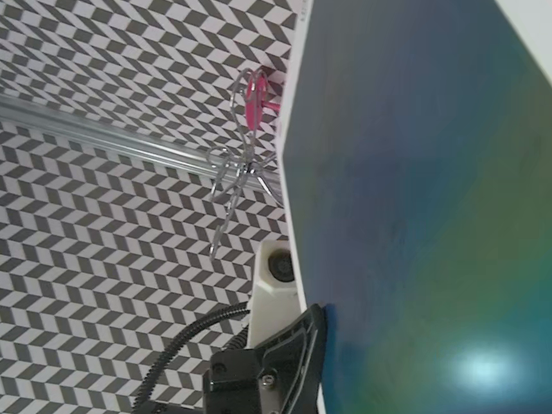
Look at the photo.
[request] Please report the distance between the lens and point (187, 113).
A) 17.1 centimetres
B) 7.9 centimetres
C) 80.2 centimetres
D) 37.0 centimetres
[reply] C) 80.2 centimetres
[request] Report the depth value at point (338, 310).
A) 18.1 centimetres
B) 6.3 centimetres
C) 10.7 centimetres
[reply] A) 18.1 centimetres
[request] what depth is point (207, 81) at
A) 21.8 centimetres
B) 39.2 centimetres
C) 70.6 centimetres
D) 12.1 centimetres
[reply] C) 70.6 centimetres
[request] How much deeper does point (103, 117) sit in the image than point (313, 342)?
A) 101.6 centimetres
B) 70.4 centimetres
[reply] B) 70.4 centimetres
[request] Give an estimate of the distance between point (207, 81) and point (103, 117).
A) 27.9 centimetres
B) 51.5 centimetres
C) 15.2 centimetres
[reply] A) 27.9 centimetres
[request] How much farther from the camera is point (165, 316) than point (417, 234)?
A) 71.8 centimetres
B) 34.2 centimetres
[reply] A) 71.8 centimetres
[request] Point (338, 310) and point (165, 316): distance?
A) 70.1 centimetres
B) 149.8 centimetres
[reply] A) 70.1 centimetres
